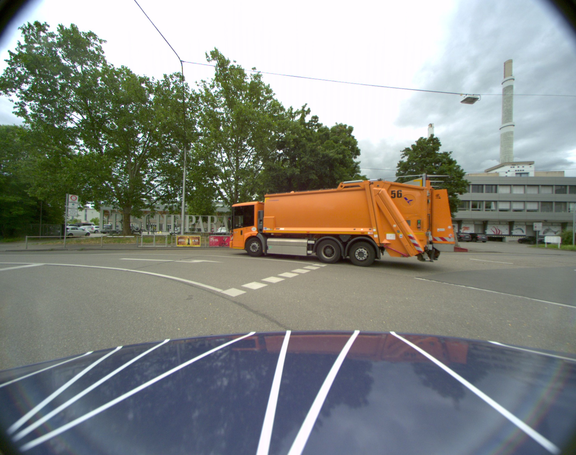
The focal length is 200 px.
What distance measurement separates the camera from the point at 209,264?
8.91 meters

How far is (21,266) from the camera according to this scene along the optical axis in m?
8.08

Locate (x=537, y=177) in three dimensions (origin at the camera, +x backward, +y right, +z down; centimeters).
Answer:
(-3835, 4698, -989)

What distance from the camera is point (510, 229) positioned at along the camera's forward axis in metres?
41.1

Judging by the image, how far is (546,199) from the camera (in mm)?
38317

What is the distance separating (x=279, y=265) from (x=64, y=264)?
29.9 ft

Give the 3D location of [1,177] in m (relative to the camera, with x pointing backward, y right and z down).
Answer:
(-20.94, -29.76, -5.38)

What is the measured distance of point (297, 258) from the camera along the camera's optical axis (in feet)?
36.1

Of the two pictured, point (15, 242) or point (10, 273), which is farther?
point (15, 242)

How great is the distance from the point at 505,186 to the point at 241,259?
53327 mm

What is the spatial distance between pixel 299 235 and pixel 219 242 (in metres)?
9.42

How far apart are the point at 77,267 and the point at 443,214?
44.2ft

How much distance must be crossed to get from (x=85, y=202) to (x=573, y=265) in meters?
38.9

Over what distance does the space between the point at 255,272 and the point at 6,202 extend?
33.1m

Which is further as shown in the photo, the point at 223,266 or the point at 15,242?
the point at 15,242

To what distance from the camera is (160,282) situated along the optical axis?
5.98 meters

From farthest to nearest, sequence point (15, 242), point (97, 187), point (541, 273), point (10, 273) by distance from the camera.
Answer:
1. point (15, 242)
2. point (97, 187)
3. point (541, 273)
4. point (10, 273)

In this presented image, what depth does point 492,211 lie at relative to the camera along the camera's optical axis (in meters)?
38.7

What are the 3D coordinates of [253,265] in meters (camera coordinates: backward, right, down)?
(-8.67, -1.55, 1.54)

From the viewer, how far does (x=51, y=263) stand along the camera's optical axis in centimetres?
880

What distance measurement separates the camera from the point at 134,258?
10.3 meters

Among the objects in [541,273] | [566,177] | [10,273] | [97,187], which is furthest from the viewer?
[566,177]
